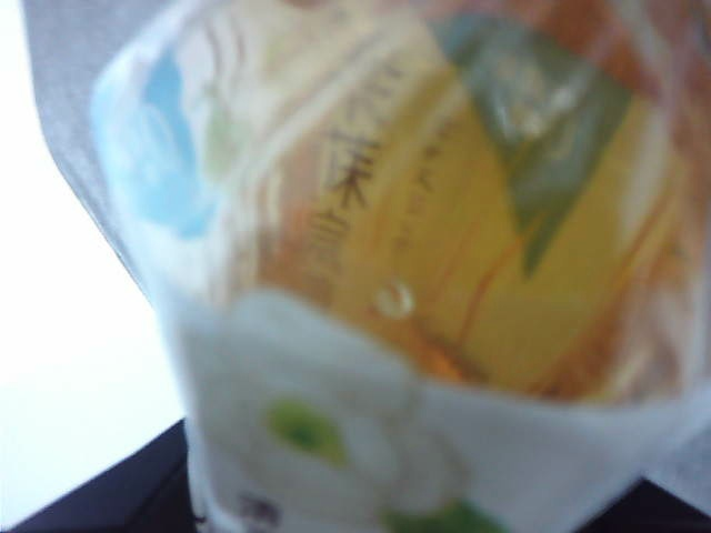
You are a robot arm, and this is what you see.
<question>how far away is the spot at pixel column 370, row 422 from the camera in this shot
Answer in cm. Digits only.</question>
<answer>7.7</answer>
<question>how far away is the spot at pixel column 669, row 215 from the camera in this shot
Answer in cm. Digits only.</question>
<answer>20.6</answer>
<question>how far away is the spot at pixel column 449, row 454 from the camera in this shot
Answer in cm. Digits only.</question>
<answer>7.9</answer>
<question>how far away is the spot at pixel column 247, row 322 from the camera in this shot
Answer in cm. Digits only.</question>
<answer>18.6</answer>
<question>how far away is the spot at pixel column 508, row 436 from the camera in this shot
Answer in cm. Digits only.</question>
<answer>9.3</answer>
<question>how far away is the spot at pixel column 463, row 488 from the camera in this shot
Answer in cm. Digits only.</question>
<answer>7.2</answer>
